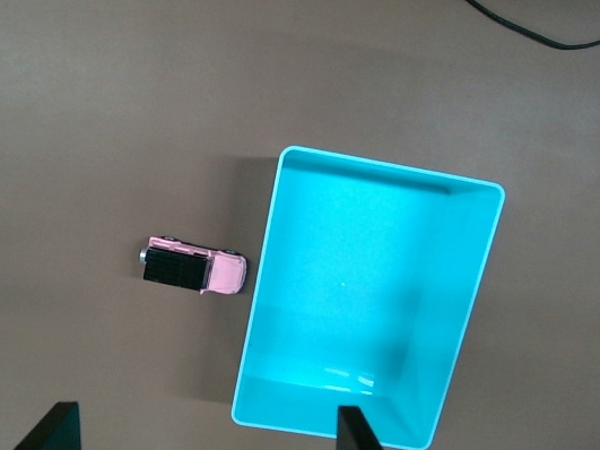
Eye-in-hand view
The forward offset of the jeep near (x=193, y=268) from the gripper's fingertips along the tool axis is 349 millimetres.
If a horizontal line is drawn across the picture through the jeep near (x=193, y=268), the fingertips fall below it.
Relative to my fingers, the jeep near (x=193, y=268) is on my left.
